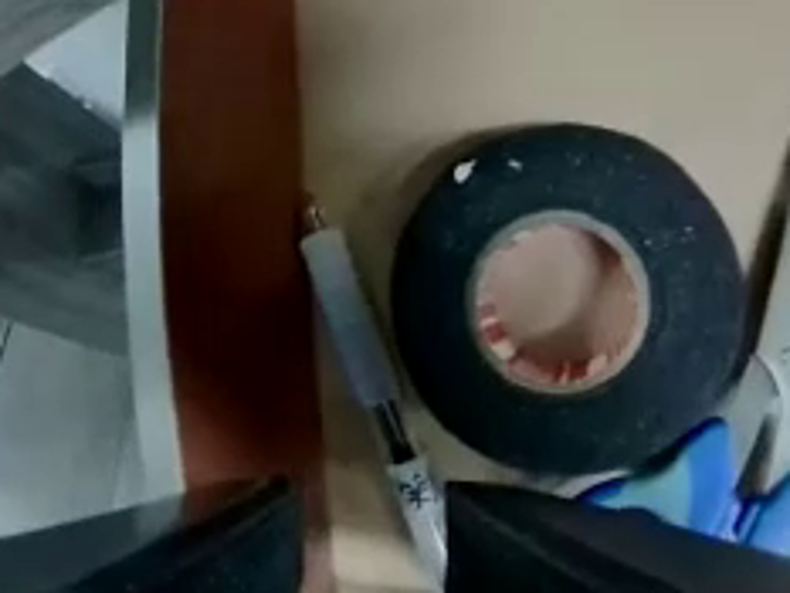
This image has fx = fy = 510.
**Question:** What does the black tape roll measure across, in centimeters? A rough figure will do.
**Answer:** 7

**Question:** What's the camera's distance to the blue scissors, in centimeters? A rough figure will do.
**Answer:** 8

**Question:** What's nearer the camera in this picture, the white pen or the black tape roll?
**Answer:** black tape roll

